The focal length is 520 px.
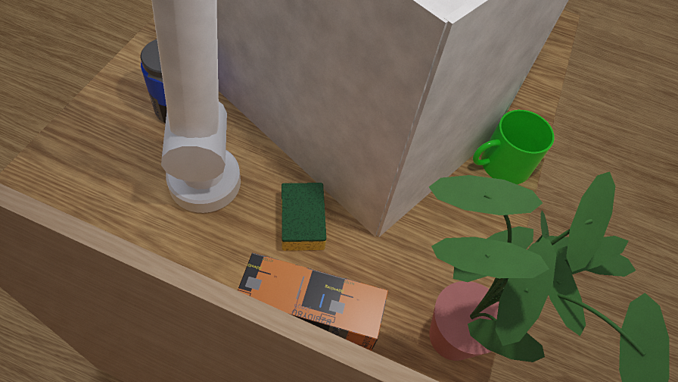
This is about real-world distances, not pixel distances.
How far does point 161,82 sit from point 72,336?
61.7cm

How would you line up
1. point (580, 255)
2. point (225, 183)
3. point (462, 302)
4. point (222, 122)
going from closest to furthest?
point (580, 255) → point (462, 302) → point (222, 122) → point (225, 183)

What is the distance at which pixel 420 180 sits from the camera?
779 millimetres

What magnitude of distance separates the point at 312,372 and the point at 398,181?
0.280 m

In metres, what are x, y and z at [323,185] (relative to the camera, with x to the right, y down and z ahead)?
(-0.026, -0.009, 0.860)

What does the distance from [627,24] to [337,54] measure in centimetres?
241.5

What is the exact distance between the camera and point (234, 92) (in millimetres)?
913

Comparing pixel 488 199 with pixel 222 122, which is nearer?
pixel 488 199

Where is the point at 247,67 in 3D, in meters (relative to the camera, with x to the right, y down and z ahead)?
(-0.143, -0.194, 0.817)

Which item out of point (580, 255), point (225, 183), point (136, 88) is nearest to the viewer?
point (580, 255)

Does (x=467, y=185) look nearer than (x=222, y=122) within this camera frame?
Yes

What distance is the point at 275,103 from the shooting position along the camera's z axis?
0.820m

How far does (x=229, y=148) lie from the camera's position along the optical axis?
89.3 cm

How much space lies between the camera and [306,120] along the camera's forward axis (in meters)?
0.775

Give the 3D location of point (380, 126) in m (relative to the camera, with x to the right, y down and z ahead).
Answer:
(0.051, -0.079, 0.644)

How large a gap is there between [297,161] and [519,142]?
0.401 meters

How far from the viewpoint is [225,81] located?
911mm

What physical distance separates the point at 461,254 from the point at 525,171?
0.468m

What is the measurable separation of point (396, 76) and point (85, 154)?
0.566 meters

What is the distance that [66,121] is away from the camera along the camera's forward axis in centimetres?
89.1

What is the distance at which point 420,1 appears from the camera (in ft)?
1.597

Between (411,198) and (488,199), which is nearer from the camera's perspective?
(488,199)

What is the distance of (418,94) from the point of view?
55.7cm
